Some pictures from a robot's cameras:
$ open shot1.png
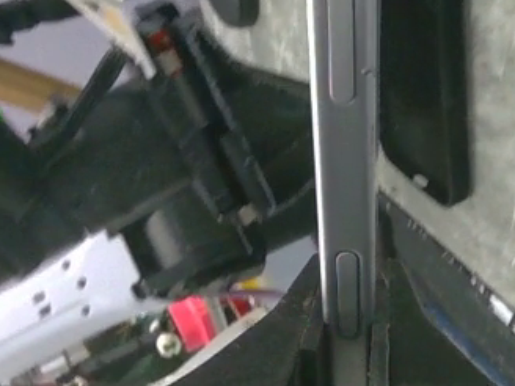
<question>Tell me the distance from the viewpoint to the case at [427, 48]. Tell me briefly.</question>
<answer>31.3 centimetres.</answer>
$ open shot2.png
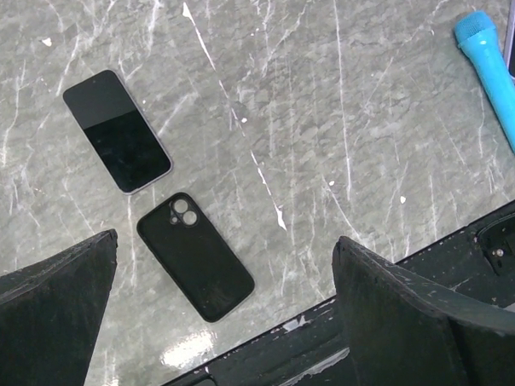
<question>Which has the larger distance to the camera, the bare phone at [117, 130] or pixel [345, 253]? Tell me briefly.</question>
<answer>The bare phone at [117, 130] is the more distant one.</answer>
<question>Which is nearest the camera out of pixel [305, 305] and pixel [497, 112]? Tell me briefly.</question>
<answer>I'd say pixel [305, 305].</answer>
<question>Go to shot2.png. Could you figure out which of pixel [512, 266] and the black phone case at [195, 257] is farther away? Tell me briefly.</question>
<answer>Pixel [512, 266] is more distant.</answer>
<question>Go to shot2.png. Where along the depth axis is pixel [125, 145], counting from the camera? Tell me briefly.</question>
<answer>Estimated at 43.8 centimetres.</answer>
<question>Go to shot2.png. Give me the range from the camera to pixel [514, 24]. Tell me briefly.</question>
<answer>Roughly 59.4 centimetres from the viewpoint.</answer>
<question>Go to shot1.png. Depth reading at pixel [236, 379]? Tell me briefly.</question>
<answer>Pixel [236, 379] sits about 8.4 centimetres away.</answer>
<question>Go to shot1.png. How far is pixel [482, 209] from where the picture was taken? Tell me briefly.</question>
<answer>Maybe 33.3 centimetres.</answer>
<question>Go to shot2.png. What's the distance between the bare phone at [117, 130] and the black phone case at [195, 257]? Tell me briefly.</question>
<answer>I'd say 18.0 centimetres.</answer>
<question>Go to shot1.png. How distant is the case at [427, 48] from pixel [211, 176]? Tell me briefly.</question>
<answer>~11.7 centimetres</answer>
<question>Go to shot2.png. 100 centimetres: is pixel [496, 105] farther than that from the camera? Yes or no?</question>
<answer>no</answer>
